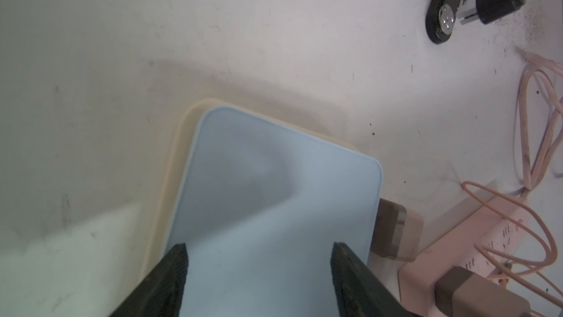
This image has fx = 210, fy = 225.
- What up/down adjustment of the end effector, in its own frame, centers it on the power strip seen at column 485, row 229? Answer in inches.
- down 4.1 in
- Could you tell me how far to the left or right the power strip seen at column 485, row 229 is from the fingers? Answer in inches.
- right 9.7 in
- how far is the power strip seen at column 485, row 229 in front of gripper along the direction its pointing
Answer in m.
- approx. 0.102 m
